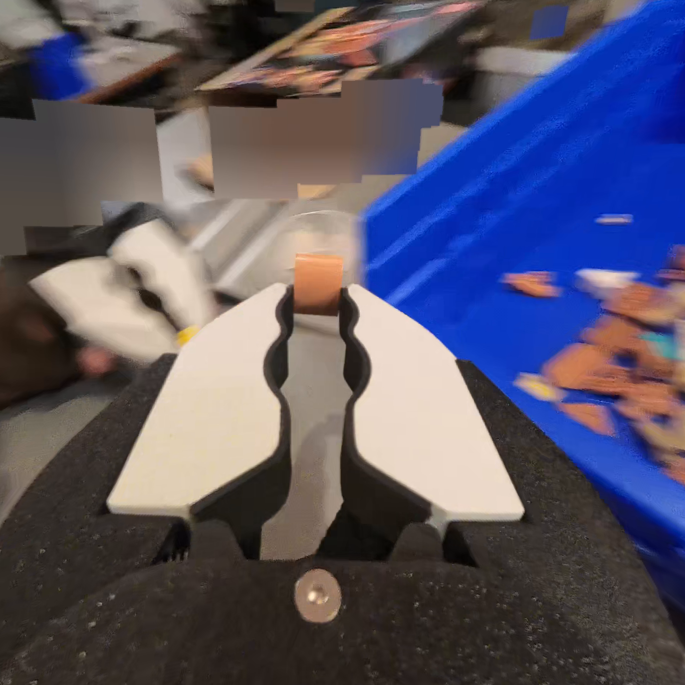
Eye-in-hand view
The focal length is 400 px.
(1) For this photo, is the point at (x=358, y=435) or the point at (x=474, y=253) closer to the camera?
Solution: Closer: the point at (x=358, y=435)
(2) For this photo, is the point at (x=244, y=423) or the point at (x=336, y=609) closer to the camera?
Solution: Closer: the point at (x=336, y=609)
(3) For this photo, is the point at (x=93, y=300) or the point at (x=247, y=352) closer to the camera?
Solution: Closer: the point at (x=247, y=352)
